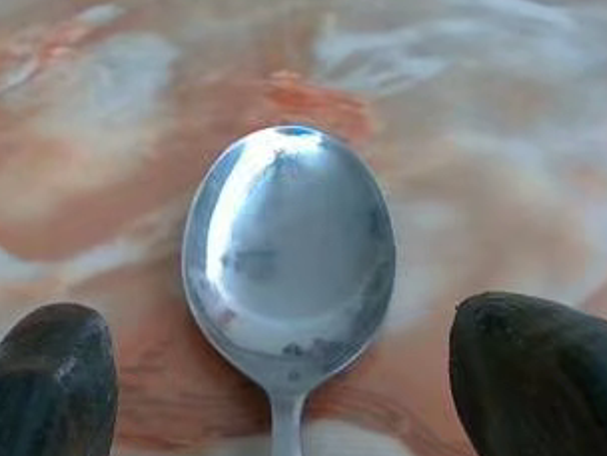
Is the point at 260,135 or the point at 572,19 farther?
the point at 572,19

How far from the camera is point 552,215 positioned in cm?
17.9

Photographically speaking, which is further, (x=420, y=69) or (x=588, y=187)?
(x=420, y=69)

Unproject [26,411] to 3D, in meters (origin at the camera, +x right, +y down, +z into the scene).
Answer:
(-0.024, 0.016, 0.067)

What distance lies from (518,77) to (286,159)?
91 millimetres

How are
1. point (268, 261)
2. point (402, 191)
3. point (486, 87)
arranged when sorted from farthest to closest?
point (486, 87), point (402, 191), point (268, 261)

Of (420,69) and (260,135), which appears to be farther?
(420,69)

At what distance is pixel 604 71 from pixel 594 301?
8.9 centimetres

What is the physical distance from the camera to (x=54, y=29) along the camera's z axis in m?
0.239

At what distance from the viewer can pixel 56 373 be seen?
0.073 meters

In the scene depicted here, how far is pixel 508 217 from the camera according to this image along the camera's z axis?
17.8 centimetres

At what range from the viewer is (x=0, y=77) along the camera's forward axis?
0.714ft

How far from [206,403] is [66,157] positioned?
0.271ft

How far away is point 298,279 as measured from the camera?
0.143m

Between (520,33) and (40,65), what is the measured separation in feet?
0.448

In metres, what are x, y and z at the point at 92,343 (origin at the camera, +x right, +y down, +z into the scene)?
(-0.024, 0.013, 0.090)

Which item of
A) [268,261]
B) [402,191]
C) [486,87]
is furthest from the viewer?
[486,87]

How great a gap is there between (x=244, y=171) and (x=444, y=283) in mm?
45

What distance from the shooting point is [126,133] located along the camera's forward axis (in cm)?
19.8

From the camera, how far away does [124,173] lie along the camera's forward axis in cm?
18.6

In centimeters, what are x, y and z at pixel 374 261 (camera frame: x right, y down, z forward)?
(1.2, 0.6, 15.0)

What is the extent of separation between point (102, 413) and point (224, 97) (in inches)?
5.16

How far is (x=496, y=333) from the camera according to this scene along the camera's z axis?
97 millimetres
